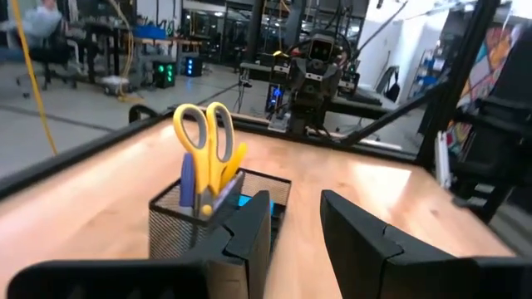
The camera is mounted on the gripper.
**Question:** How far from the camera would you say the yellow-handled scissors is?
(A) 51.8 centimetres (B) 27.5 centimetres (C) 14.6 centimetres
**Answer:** (B)

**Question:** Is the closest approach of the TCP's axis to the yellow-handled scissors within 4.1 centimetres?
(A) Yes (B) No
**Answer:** (B)

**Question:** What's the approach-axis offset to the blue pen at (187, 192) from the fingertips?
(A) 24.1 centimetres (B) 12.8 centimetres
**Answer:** (B)

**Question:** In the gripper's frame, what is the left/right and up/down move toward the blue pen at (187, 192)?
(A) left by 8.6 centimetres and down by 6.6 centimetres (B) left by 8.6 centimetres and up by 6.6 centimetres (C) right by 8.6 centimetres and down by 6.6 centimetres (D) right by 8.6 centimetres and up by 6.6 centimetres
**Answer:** (A)

